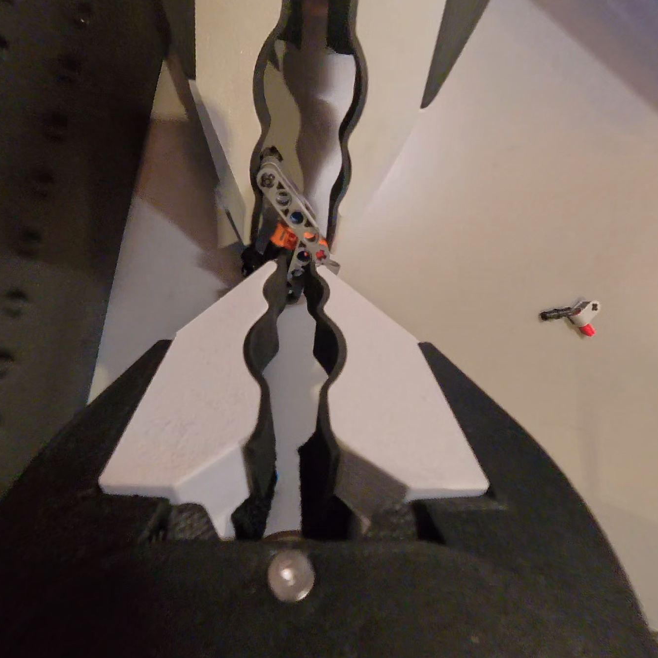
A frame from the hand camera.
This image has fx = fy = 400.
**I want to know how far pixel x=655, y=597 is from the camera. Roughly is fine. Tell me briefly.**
26 cm, roughly.

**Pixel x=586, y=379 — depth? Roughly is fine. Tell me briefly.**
Roughly 24 cm.

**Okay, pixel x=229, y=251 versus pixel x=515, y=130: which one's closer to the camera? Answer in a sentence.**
That's pixel x=229, y=251.

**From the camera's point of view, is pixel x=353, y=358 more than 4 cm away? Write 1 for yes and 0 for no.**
1

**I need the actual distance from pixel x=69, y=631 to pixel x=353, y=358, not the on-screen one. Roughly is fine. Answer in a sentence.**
It comes to 6 cm.

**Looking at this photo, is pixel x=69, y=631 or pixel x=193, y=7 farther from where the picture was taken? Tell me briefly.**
pixel x=193, y=7

